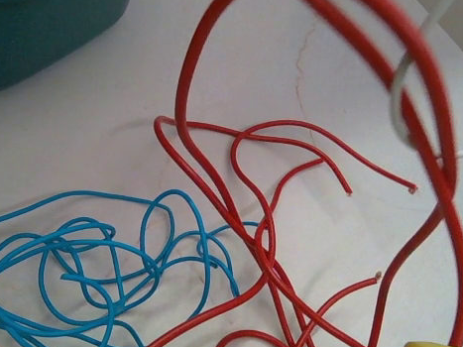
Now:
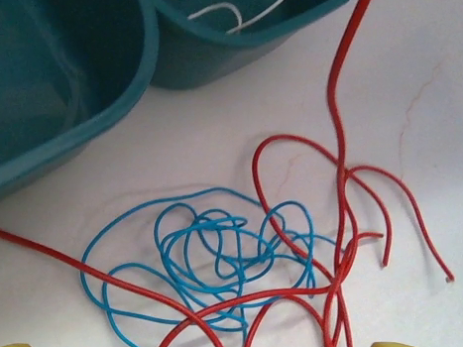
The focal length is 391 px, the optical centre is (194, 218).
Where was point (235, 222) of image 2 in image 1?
[106, 232]
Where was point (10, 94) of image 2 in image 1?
out of view
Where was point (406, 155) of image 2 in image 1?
[309, 107]
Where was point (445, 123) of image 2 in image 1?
[343, 67]
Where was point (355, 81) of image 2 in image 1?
[227, 44]
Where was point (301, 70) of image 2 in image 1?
[157, 44]
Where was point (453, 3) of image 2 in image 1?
out of view
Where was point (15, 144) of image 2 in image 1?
out of view
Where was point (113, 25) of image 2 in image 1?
out of view
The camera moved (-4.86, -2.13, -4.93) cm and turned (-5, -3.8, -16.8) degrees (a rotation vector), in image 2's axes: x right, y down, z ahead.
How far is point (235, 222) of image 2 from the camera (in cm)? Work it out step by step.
In image 1: (106, 232)
Lens distortion: small
Corrected for the turn = (106, 232) rotated by (5, 3.8, 16.8) degrees = (137, 176)
Parallax in x = 137 - 235 = -98 px
Pixels from centre = 137 - 194 = -57 px
Depth = (focal length * move right - pixels from centre * move ahead) / parallax = (391 * (-4.86) - (-57) * (-4.93)) / (-98) = (-1900.26 - 281.01) / (-98) = -2181.27 / (-98) = 22.3 cm
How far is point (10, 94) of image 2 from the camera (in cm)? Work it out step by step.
In image 1: out of view, so can't triangulate
Depth by eye: about 17.9 cm
